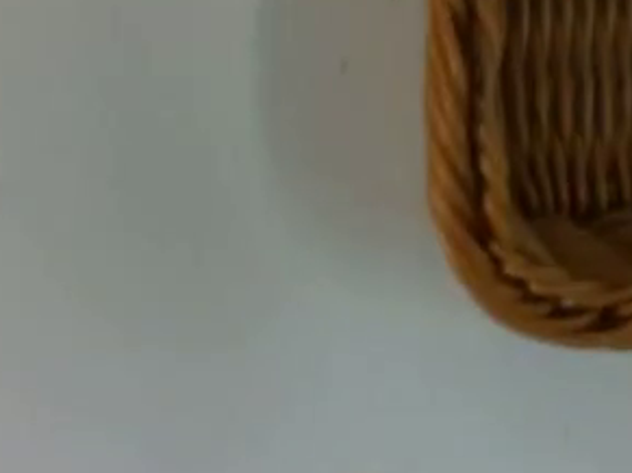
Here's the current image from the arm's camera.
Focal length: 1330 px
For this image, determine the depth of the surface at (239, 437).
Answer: 323 millimeters
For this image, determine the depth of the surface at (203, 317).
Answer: 323 millimeters
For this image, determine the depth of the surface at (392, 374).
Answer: 329 millimeters
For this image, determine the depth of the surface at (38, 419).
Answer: 316 millimeters
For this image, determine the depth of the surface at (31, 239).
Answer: 317 millimeters
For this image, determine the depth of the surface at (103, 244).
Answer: 320 millimeters
